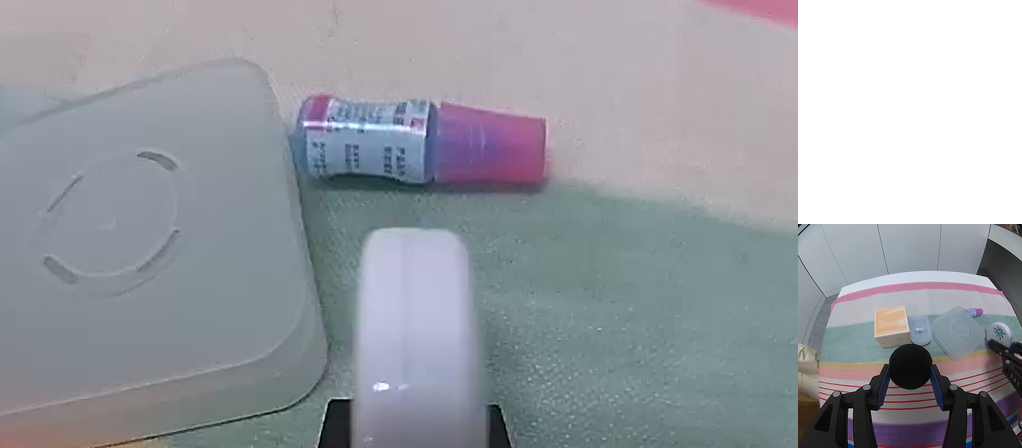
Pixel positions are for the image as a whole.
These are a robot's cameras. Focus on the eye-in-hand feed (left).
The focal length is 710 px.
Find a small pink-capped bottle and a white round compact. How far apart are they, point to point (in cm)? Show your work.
Small pink-capped bottle: at (418, 143), depth: about 15.6 cm
White round compact: at (414, 393), depth: about 8.4 cm
Gap across the image: about 4.0 cm
Depth gap = 15.6 - 8.4 = 7.2 cm
Straight-line distance = sqrt(gap across the image^2 + depth gap^2) = sqrt(4.0^2 + 7.2^2) = 8.2 cm
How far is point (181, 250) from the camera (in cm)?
13.3
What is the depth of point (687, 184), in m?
0.16
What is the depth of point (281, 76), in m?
0.19
